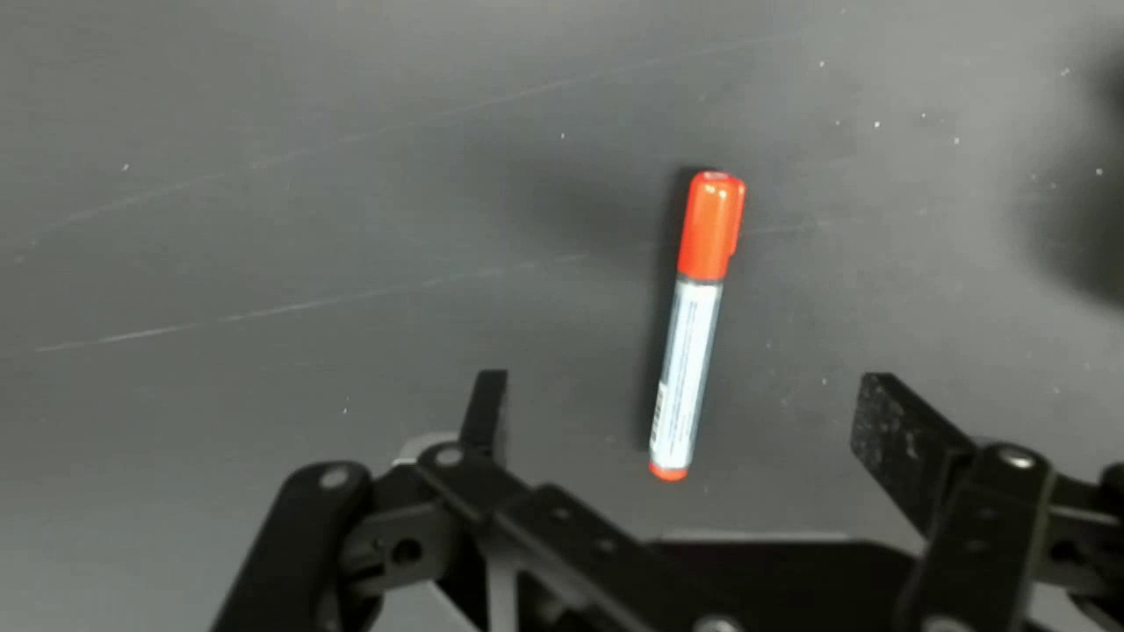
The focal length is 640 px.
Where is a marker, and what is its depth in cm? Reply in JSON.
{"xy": [716, 198], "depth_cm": 22.7}
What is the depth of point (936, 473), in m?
0.128
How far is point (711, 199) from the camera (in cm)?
22.8
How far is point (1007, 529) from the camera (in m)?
0.089
